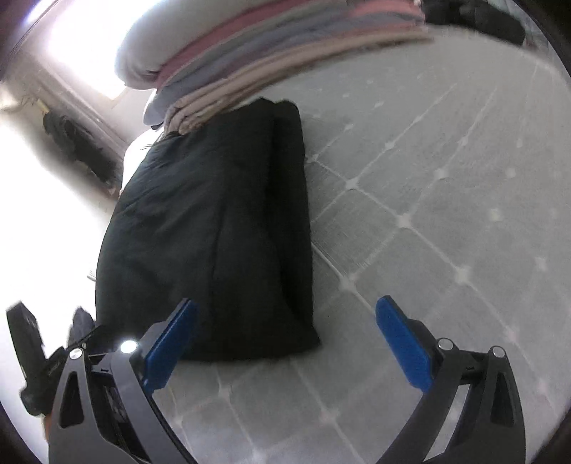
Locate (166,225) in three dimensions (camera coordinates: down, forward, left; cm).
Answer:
(-1.6, 18.8, 11.6)

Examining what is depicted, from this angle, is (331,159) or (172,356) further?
(331,159)

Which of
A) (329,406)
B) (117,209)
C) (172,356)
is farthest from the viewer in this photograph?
(117,209)

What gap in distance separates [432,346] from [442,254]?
4.46 inches

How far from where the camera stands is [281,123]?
227 mm

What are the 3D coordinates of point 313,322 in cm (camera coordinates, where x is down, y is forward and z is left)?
(6.4, 16.5, -2.0)

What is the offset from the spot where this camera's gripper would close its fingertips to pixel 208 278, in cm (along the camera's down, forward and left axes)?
(-1.3, 0.8, 5.3)

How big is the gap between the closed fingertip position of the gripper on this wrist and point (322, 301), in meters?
0.052

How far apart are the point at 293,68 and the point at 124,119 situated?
6.387 feet

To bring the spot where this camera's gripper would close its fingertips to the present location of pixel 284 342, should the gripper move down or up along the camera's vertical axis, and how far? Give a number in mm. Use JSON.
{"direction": "down", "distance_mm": 29}

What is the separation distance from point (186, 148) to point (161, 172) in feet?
0.155

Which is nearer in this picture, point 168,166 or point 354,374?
point 354,374

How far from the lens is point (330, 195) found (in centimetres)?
22.5

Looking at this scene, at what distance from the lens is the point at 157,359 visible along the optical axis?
2.67 inches

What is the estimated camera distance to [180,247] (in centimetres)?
16.5

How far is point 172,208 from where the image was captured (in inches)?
7.63

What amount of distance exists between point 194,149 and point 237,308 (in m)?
0.211

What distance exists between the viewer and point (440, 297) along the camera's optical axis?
0.444ft

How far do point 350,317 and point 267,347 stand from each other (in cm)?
6.6

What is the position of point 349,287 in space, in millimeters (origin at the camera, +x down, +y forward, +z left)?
(36, 168, -50)

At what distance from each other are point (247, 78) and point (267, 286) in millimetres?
597

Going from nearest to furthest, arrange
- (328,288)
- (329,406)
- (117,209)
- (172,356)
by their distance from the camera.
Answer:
1. (172,356)
2. (329,406)
3. (328,288)
4. (117,209)

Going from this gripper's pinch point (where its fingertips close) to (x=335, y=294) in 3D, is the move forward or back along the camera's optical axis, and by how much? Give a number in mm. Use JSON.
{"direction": "forward", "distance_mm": 41}

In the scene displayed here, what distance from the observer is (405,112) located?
0.803ft

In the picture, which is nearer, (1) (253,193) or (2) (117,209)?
(1) (253,193)

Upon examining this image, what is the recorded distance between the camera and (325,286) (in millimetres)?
178

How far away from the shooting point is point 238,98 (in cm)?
51.0
